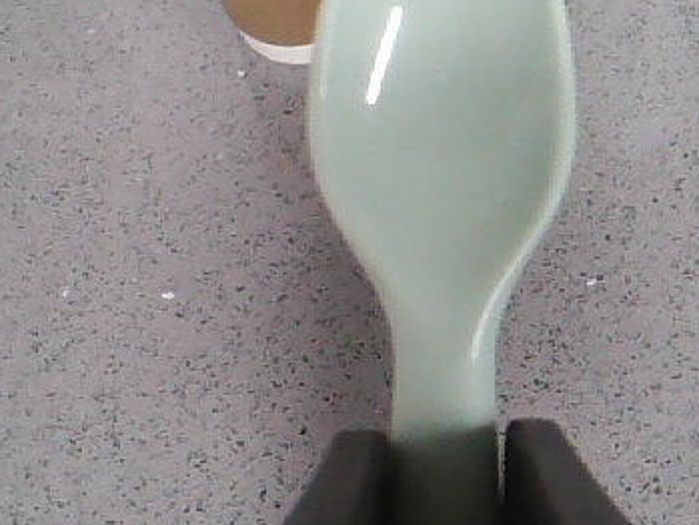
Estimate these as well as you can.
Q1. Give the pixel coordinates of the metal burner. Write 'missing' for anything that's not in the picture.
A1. missing

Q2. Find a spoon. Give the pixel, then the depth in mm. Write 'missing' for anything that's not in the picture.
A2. (447, 107), 152 mm

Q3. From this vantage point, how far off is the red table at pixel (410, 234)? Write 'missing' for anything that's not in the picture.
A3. missing

